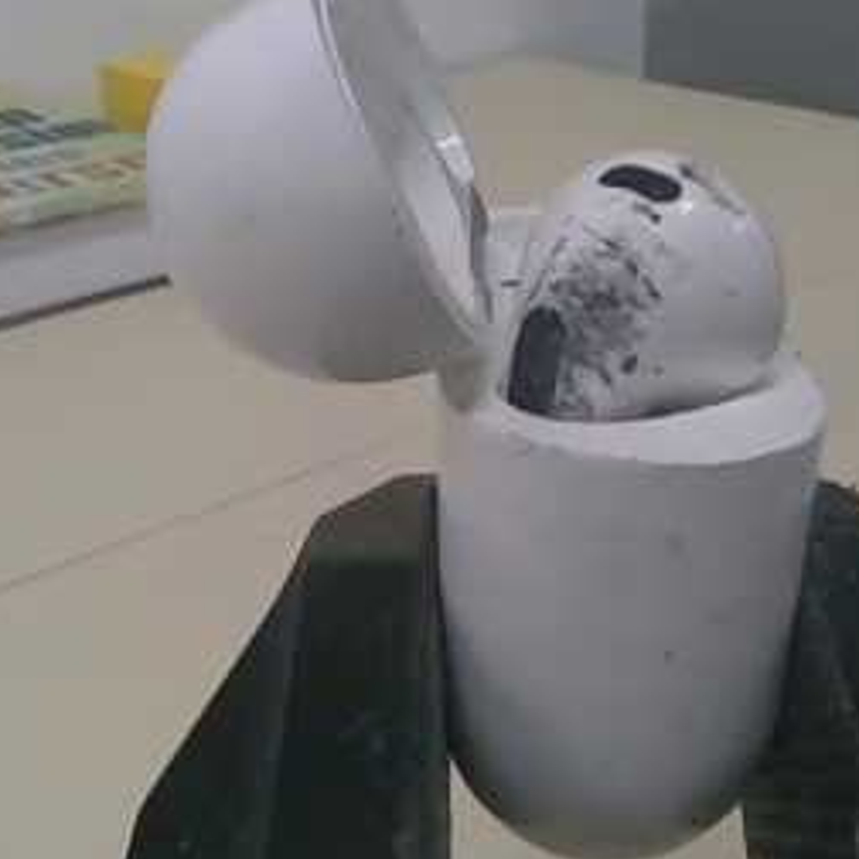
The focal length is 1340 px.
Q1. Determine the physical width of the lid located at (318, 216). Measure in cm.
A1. 1.8 cm

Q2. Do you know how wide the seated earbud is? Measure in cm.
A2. 1.4 cm

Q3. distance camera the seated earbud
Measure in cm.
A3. 6.6 cm

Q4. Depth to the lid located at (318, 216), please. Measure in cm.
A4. 6.3 cm

